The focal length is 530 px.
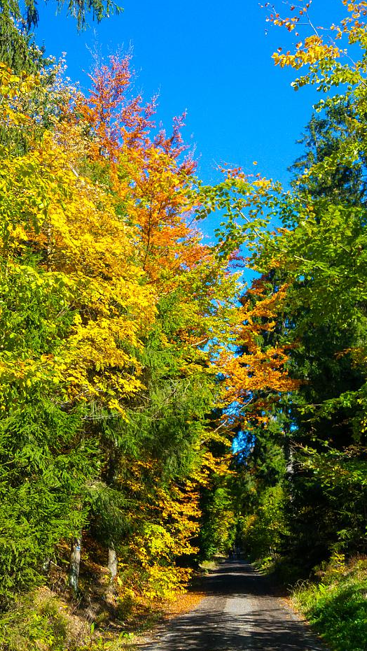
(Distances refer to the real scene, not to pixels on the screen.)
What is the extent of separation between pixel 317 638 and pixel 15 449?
8.17 m

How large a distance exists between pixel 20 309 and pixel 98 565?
11651 mm

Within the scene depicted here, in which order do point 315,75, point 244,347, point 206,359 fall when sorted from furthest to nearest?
point 244,347
point 206,359
point 315,75

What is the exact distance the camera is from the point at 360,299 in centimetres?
752

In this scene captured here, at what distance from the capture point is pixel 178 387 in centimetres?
1439

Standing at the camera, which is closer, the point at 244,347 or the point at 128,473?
the point at 128,473

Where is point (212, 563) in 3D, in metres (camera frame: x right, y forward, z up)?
(2.56, 46.39, -20.98)

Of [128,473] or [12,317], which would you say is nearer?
[12,317]

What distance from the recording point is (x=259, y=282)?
26.6 meters

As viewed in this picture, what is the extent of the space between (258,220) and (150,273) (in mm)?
8141

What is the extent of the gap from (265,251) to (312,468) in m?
5.21

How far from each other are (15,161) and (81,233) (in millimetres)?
4910

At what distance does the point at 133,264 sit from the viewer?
12716mm

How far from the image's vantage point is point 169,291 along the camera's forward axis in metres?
15.9

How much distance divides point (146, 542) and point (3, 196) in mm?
11850

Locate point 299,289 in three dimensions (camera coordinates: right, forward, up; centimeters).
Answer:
(180, 822, 57)

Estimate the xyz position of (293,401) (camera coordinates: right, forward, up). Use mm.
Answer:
(4409, 21251, -3070)

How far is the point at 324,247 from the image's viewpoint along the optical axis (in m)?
7.20

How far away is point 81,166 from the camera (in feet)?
47.0

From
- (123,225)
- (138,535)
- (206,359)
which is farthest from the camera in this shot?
(206,359)

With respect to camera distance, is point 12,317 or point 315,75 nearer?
point 12,317

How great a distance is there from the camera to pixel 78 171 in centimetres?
1418

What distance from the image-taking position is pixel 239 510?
34.5m
